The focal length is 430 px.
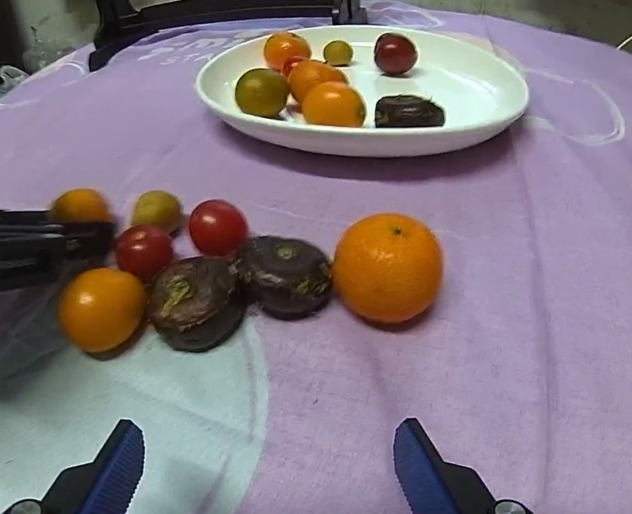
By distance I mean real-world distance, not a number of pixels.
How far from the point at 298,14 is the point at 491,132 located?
0.347m

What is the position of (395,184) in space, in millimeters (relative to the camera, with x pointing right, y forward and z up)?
(46, 247, 43)

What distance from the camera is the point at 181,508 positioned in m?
0.123

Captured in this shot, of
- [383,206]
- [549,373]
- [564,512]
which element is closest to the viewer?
[564,512]

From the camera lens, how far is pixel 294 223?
225mm

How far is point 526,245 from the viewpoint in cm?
20.6

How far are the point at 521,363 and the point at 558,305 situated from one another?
41 millimetres

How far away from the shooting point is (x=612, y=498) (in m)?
0.111

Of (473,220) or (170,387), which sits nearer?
(170,387)

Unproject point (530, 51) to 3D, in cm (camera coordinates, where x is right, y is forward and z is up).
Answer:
(24.5, 40.5, 23.8)

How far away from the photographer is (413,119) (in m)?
0.251

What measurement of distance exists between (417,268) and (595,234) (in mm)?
132

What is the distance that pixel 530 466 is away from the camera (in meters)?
0.127

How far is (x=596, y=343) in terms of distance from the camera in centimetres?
16.0

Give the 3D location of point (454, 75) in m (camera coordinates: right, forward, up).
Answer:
(0.126, 0.350, 0.164)

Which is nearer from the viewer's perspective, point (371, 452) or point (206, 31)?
point (371, 452)

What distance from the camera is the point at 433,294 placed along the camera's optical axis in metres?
0.166

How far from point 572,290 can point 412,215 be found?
3.65 inches

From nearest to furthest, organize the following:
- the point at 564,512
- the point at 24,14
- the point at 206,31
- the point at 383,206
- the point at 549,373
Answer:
the point at 564,512, the point at 549,373, the point at 383,206, the point at 206,31, the point at 24,14

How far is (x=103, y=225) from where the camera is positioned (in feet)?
0.673

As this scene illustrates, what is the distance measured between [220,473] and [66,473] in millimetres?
68

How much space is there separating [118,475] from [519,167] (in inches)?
10.64

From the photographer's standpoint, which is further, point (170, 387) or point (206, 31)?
point (206, 31)
